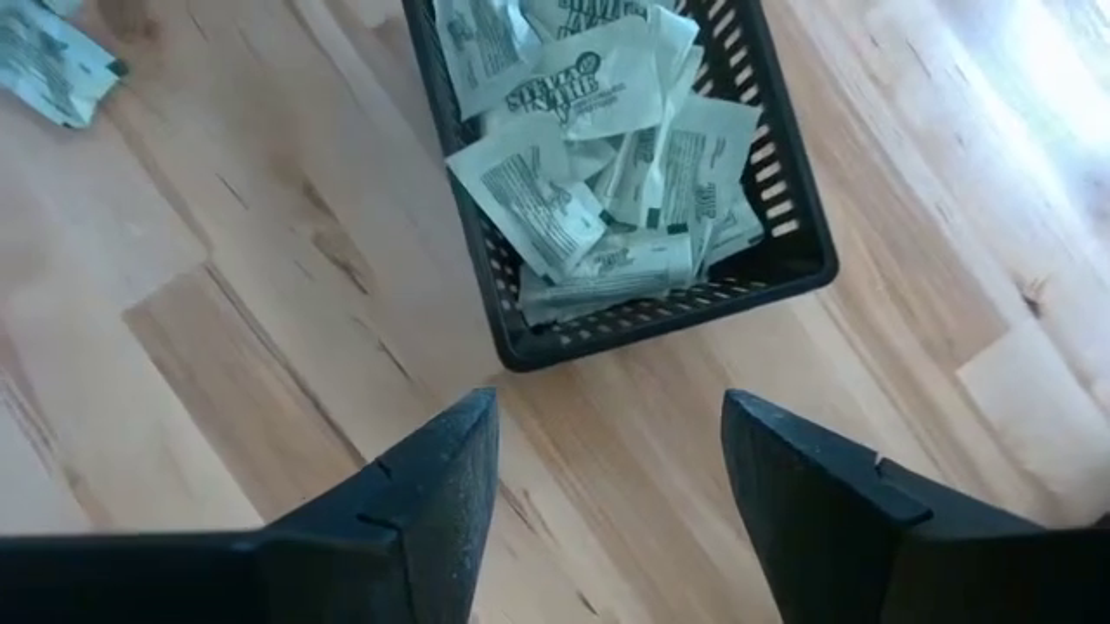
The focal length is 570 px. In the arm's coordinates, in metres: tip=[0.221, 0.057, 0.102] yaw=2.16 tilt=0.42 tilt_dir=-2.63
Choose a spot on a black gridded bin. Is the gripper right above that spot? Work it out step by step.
Black gridded bin: pixel (788, 266)
Spot straight below the gripper: (581, 376)
Error right in the picture ≈ 0.067 m
Error up in the picture ≈ 0.039 m
Picture right, in the arm's axes = (cos(yaw), sin(yaw)) = (cos(2.16), sin(2.16)) = (-0.556, 0.831)
Picture up, in the arm's axes = (-sin(yaw), cos(yaw)) = (-0.831, -0.556)
Move = error right × picture right + error up × picture up = 0.067 × (-0.556, 0.831) + 0.039 × (-0.831, -0.556) = (-0.070, 0.034) m
Goal = tip + move = (0.221, 0.057) + (-0.070, 0.034) = (0.151, 0.091) m
Distance to move = √((-0.070)² + 0.034²) = 0.078 m
Lined up (within 0.02 m)? 0.078 ≥ 0.02, so no
